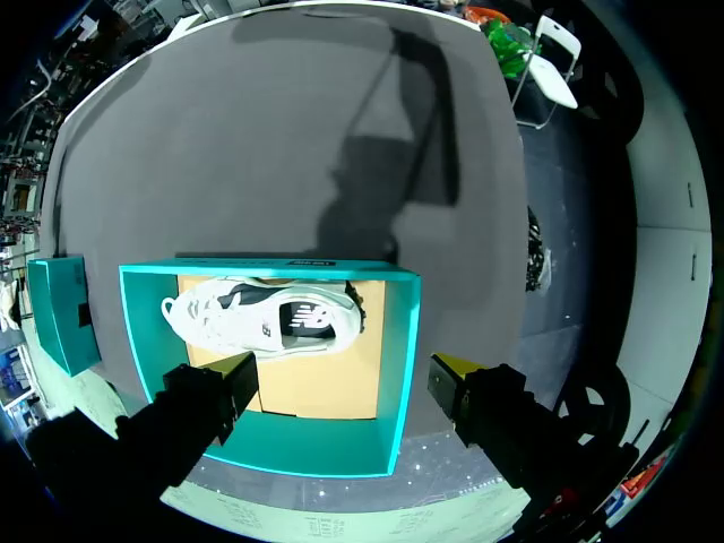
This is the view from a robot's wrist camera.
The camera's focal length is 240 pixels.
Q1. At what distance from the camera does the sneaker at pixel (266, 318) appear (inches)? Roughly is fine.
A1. 10 in

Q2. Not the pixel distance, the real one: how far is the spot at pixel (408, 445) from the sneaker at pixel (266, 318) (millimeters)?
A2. 1464 mm

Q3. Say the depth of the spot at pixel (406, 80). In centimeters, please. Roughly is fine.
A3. 33 cm

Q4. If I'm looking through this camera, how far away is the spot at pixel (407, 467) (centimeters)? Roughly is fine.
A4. 119 cm

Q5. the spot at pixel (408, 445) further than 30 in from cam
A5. yes

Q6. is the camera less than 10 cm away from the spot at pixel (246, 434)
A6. no

